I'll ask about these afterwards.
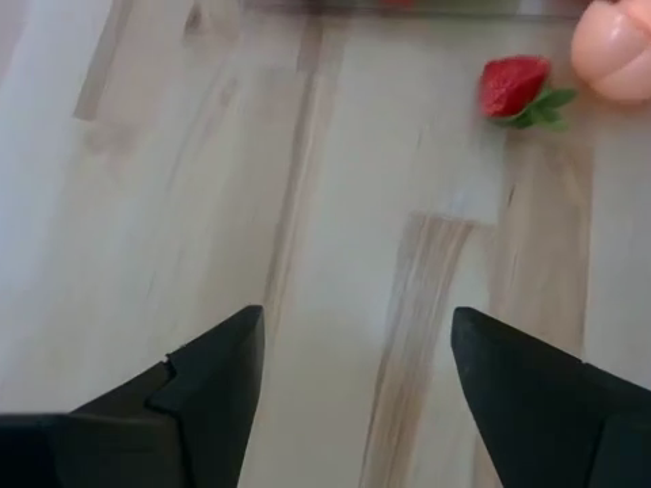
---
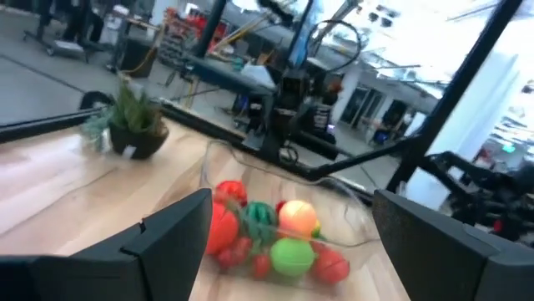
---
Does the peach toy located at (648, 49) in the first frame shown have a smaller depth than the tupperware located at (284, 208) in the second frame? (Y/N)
Y
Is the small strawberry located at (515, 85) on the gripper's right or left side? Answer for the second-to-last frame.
right
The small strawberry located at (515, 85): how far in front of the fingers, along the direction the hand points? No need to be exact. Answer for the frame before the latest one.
113mm
